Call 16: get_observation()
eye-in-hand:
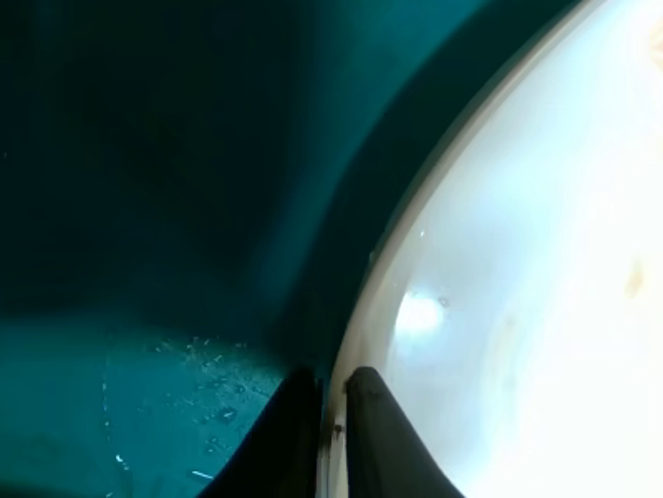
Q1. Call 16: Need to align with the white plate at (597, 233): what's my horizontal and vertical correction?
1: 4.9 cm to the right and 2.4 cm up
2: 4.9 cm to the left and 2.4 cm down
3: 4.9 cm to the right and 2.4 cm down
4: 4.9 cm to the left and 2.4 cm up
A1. 1

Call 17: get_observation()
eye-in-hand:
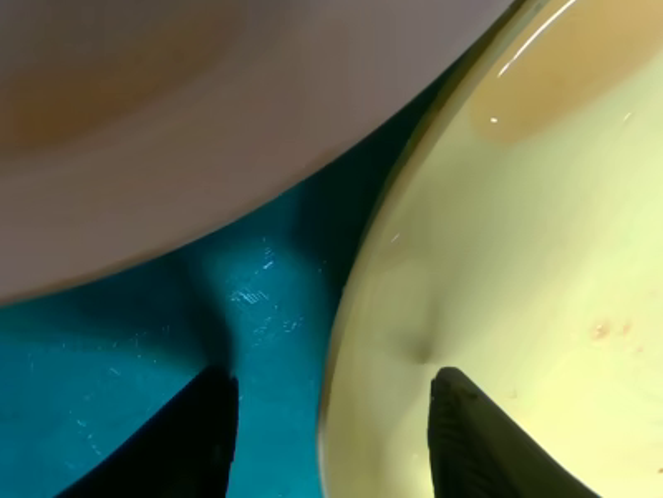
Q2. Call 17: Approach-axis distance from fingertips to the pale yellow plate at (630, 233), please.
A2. 1.2 cm.

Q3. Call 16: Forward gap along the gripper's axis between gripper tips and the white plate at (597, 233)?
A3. 1.5 cm.

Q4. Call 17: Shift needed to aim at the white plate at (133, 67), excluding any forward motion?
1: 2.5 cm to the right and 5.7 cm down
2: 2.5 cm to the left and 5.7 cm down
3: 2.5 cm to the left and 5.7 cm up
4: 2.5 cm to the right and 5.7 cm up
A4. 3

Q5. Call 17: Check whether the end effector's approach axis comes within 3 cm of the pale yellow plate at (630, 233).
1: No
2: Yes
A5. 1

